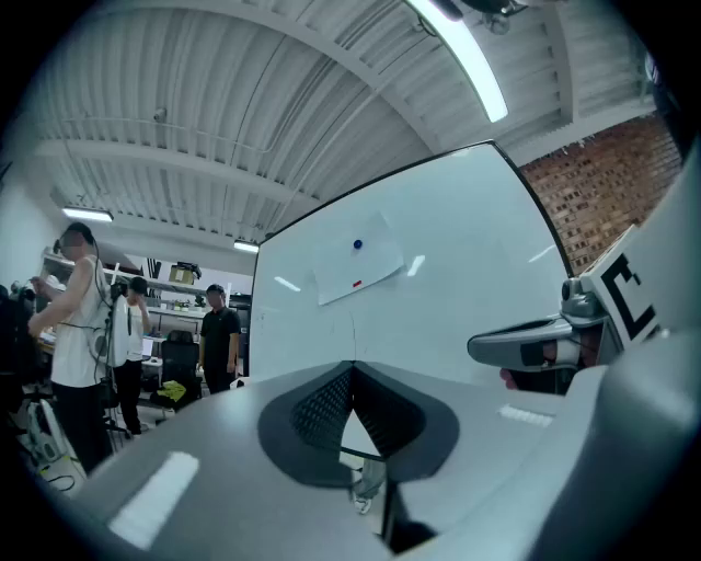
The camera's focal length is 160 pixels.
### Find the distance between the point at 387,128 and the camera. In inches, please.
Close to 48.1 in.

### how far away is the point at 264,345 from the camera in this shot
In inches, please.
The point at 264,345 sits about 24.9 in away.

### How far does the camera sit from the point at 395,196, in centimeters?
The point at 395,196 sits about 49.0 cm away.

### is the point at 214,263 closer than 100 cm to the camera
no

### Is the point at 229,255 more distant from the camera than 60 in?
yes

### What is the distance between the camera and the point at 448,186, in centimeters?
I'd say 40.5 cm.

